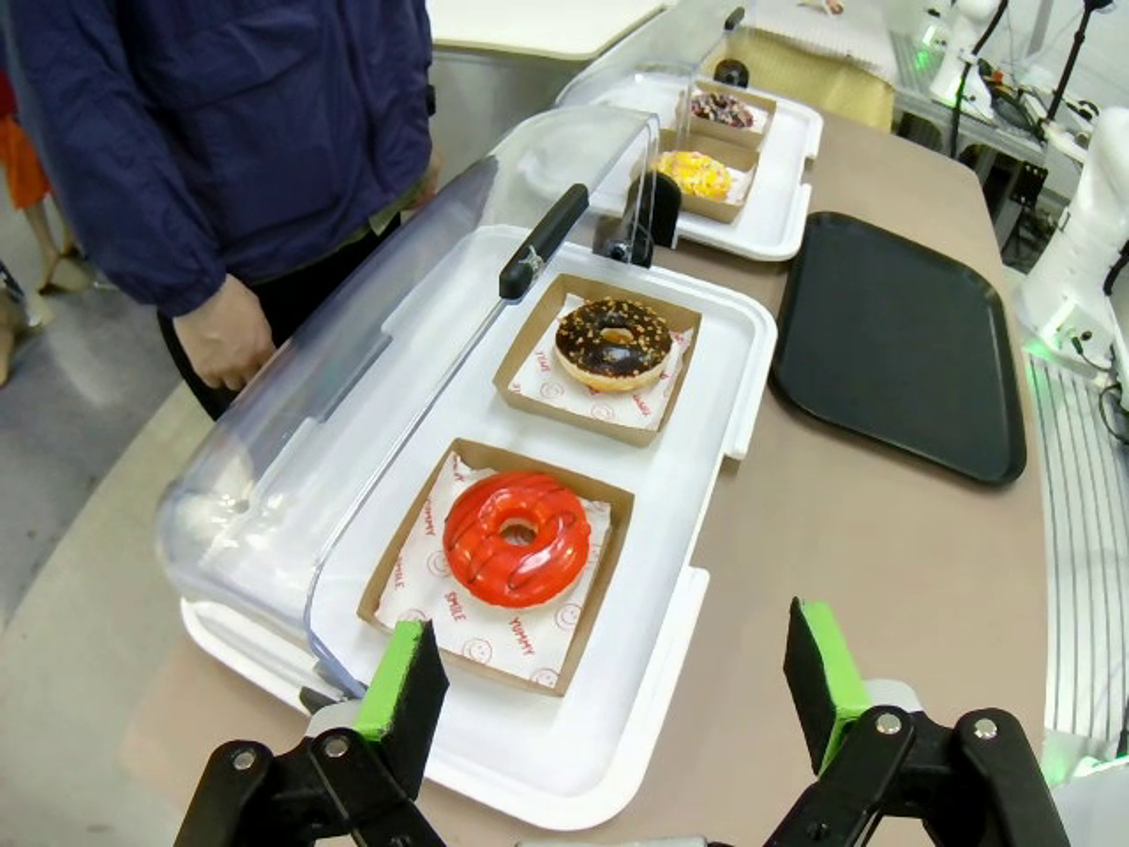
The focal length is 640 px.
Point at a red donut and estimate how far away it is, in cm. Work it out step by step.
Location: (512, 572)
Edge pixels: (467, 488), (566, 587)
Span in the image = √((566 - 467)² + (587 - 488)²) = 140 px
Actual span ≈ 8.8 cm
Depth = focal length · actual span / span in the image = 640 · 8.8 / 140 = 40.2 cm
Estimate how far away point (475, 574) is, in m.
0.370
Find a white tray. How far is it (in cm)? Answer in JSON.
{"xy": [558, 763], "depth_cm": 33.1}
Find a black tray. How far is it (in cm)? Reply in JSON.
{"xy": [891, 352], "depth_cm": 56.4}
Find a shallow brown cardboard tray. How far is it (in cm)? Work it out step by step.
Location: (680, 318)
Edge pixels: (518, 332), (682, 383)
Span in the image = √((682 - 518)² + (383 - 332)²) = 172 px
Actual span ≈ 13.8 cm
Depth = focal length · actual span / span in the image = 640 · 13.8 / 172 = 51.3 cm
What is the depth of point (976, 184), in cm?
83.4
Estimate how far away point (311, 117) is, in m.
0.508
